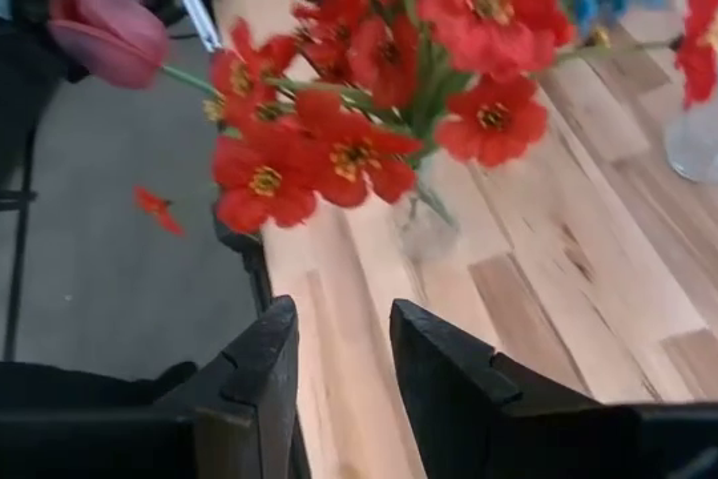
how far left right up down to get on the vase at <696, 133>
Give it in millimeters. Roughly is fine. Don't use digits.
right: two hundred seventy-three millimetres, then up: eighteen millimetres
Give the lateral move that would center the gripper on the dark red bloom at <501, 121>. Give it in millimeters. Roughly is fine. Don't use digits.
right: fifty-nine millimetres
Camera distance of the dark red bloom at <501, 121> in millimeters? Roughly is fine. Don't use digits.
one hundred fifty-six millimetres
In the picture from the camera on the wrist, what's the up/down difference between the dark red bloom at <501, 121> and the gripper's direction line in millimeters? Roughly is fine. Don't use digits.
up: forty-one millimetres
